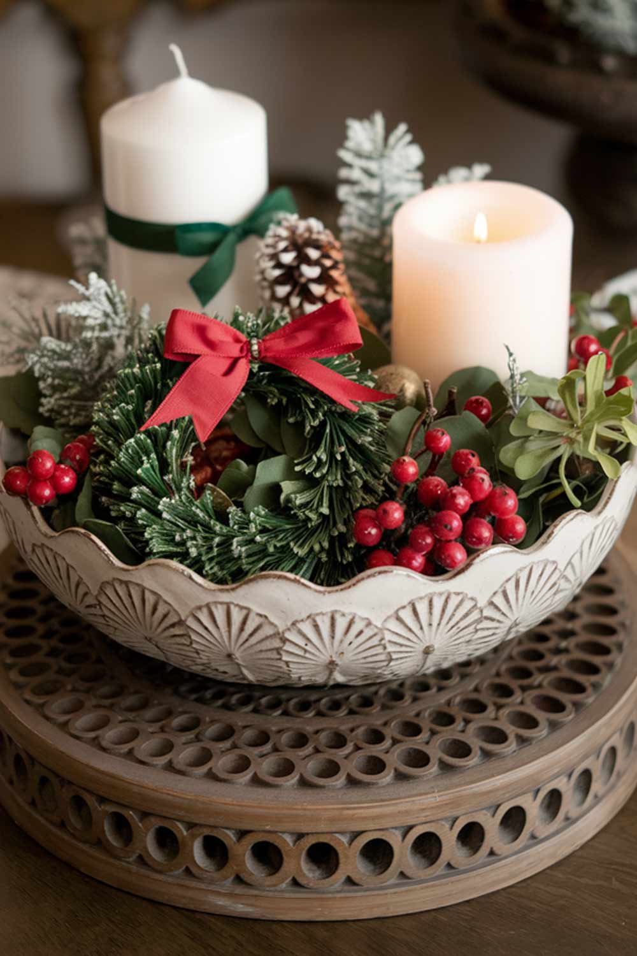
Prompt: The white pillar candle seen at 183,183: how wide? (Unit: centimetres) Format: JSON
Response: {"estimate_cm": 7.3}

Prompt: How far off is the red satin bow seen at 237,354 from whoever took this picture? (Unit: centimetres) Format: JSON
Response: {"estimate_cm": 66.2}

Prompt: Depth check: which is nearer the camera, the red berry cluster seen at 439,514 or the brown pine cone? Format: JSON
Response: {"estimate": "red berry cluster"}

Prompt: Let's figure out how wide the brown pine cone is. (Unit: centimetres) Format: JSON
Response: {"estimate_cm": 4.3}

Prompt: From end to end, how long is the green ribbon bow on candle seen at 200,240? (Unit: centimetres) Format: JSON
Response: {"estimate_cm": 8.2}

Prompt: How wide is the red berry cluster seen at 439,514 where the fingers would close on it? (Unit: centimetres) Format: JSON
Response: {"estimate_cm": 6.0}

Prompt: What is the maximum extent of the red satin bow seen at 237,354? (Unit: centimetres) Format: JSON
Response: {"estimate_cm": 9.0}

